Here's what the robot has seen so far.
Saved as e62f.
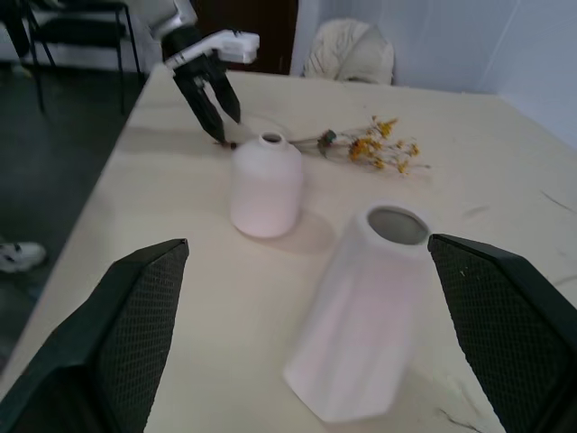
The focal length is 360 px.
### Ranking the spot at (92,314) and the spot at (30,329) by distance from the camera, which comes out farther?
the spot at (30,329)

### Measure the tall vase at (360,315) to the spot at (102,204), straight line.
29.7 centimetres

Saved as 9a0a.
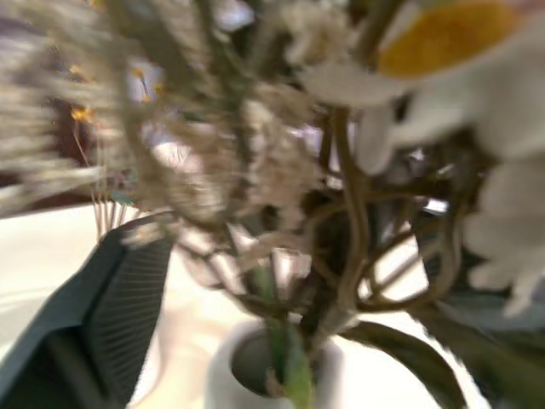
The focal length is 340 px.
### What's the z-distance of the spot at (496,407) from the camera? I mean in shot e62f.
7.2 centimetres

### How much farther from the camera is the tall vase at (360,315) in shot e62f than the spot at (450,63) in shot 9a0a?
13.7 centimetres

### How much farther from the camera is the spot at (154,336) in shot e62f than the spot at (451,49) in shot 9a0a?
2.9 centimetres

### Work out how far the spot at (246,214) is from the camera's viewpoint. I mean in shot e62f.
34.3 centimetres

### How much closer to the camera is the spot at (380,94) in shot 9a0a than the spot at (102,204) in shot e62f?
31.1 centimetres

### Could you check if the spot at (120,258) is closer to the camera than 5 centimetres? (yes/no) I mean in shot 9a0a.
no

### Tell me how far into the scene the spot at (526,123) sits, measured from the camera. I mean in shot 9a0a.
4.6 centimetres

